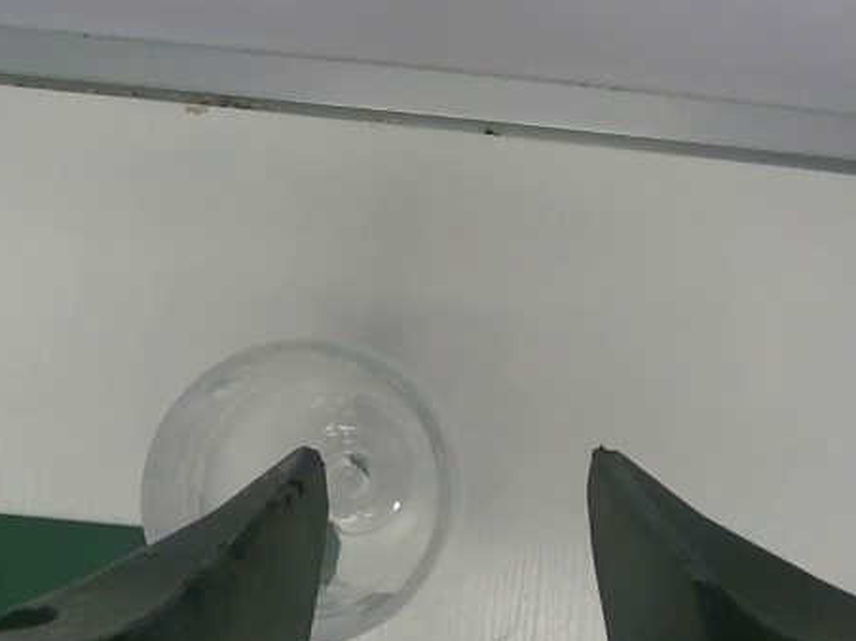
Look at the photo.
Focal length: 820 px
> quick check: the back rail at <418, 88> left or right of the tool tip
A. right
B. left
B.
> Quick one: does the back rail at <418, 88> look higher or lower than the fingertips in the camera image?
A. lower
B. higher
B.
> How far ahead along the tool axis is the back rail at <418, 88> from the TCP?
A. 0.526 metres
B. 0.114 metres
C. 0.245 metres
C.
